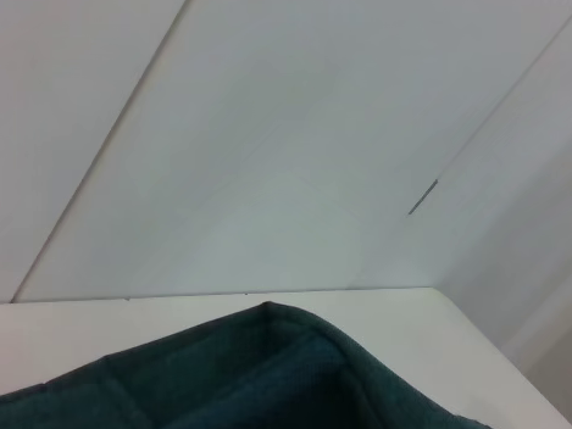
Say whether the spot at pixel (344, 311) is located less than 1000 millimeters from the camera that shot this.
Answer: Yes
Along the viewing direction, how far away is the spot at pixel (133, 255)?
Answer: 492 millimeters
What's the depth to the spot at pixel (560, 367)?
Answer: 1677 millimeters
